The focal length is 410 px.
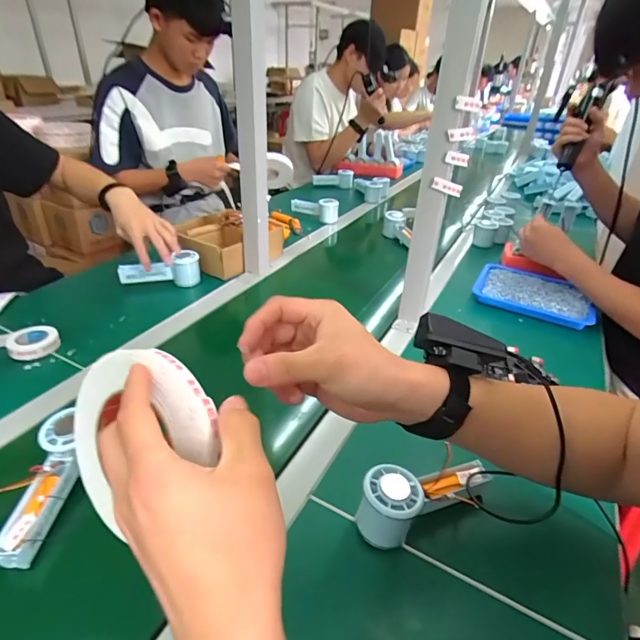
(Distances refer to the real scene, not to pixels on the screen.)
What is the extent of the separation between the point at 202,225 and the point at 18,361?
1.449 ft

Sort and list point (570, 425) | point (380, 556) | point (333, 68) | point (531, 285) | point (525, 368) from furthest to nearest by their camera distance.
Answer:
point (333, 68) > point (531, 285) > point (525, 368) > point (380, 556) > point (570, 425)

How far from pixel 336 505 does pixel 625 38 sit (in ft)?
2.559

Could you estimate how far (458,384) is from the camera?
1.043 feet

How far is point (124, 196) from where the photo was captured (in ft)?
2.469

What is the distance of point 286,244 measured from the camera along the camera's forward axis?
1.030m

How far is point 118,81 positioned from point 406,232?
831 mm

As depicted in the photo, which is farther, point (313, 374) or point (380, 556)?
point (380, 556)

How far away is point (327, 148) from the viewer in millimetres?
1677

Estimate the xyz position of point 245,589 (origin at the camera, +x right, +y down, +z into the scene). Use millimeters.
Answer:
(-34, 122, 184)

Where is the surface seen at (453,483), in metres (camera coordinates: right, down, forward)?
(0.141, 0.172, 0.430)

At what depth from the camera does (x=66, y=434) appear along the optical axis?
17.00 inches

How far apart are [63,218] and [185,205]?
1.473ft

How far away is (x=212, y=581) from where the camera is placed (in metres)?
0.184

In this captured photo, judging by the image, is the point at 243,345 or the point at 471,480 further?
the point at 471,480

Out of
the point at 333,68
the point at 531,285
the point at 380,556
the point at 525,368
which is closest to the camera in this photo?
the point at 380,556

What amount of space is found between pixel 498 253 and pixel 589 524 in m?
0.776

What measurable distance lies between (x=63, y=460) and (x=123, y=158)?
37.16 inches

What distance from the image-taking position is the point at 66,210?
1.321 metres

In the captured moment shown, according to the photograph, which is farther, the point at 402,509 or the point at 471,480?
the point at 471,480

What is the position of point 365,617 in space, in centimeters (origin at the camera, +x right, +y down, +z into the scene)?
(4.0, 26.2, 35.9)

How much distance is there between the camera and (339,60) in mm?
1691

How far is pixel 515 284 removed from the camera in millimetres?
867
